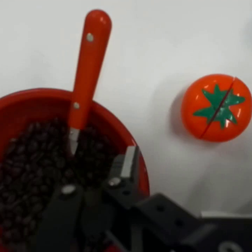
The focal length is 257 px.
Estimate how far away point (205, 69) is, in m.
0.249
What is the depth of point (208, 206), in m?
0.242
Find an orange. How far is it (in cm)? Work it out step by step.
Location: (216, 122)
Edges: (216, 74), (216, 142)
Apparent size = 142 - 74 = 68 px
True size ≈ 5.4 cm
Depth = focal length · true size / apparent size = 257 · 5.4 / 68 = 20.4 cm
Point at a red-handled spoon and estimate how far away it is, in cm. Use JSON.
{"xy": [88, 69], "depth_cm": 17.3}
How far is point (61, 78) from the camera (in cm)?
25.9
